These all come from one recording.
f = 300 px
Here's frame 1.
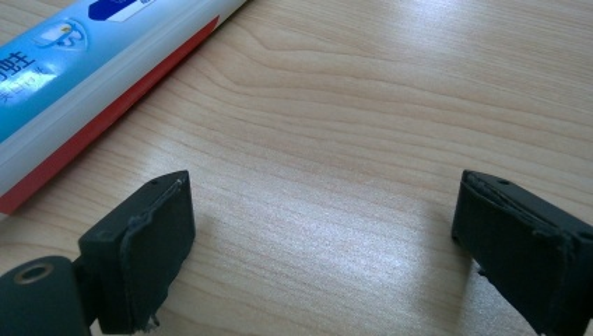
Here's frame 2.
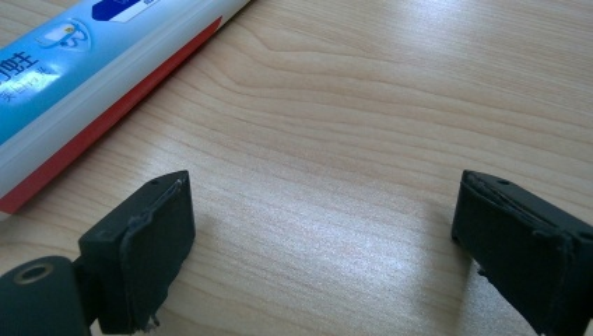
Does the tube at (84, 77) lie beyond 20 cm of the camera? No
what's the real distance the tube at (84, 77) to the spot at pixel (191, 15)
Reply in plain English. Measured in 3D, the distance from the tube at (84, 77) to the spot at pixel (191, 15) is 4.9 cm.
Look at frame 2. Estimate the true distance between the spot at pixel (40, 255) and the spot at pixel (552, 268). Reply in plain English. The direct distance between the spot at pixel (40, 255) and the spot at pixel (552, 268) works out to 14.0 cm.
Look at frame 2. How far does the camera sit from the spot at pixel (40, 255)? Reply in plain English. The spot at pixel (40, 255) appears at a camera distance of 10.0 cm.
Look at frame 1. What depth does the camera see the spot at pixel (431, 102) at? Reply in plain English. The spot at pixel (431, 102) sits 12.5 cm from the camera.
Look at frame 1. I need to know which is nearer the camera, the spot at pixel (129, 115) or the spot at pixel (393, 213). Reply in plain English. Between the spot at pixel (129, 115) and the spot at pixel (393, 213), the lens is nearest to the spot at pixel (393, 213).
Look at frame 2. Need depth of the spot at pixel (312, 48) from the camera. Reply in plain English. The spot at pixel (312, 48) lies at roughly 14.1 cm from the camera.
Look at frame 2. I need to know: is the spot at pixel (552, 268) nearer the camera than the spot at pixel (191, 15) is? Yes
